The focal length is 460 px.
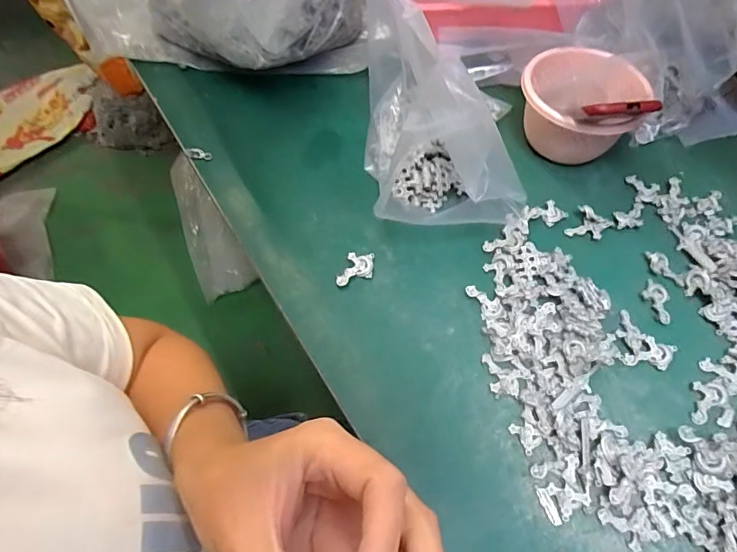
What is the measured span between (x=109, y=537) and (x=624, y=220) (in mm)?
567

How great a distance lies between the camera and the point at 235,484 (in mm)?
192

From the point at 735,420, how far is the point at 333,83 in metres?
0.632

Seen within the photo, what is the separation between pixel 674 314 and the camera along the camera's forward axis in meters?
0.484

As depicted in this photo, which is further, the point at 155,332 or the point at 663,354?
the point at 663,354

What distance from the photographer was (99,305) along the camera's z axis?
34.3 centimetres

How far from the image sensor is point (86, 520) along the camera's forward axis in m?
0.211

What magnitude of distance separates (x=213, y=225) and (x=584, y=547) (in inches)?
47.62

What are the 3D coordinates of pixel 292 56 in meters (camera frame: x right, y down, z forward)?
(-0.103, -0.301, 0.638)

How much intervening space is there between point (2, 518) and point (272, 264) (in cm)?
35.2

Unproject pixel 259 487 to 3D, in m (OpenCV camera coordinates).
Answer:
(-0.044, 0.085, 0.187)

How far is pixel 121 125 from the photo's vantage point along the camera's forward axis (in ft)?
5.225

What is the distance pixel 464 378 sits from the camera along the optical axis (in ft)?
1.471

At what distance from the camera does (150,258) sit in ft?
4.607

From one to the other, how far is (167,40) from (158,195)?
2.720 feet

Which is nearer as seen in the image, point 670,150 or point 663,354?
point 663,354

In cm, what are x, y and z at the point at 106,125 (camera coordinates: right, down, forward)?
(-89.5, -51.6, 161.5)

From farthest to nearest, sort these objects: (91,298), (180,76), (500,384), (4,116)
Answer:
(4,116) > (180,76) > (500,384) > (91,298)

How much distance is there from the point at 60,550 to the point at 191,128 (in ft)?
1.885

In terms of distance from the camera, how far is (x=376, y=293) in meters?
0.501

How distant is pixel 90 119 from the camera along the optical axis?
1.657 m

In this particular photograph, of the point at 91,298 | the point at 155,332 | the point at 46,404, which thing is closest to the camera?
the point at 46,404

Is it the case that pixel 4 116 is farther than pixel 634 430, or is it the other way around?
pixel 4 116
